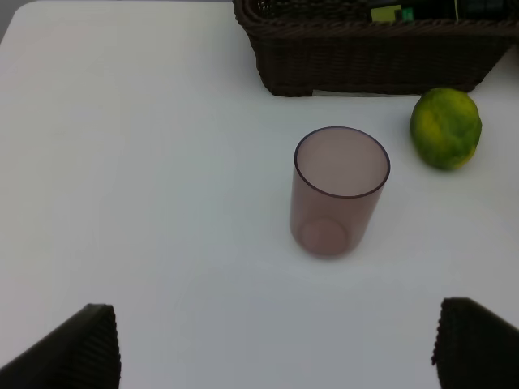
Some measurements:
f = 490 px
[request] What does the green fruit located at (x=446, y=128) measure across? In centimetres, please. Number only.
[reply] 6
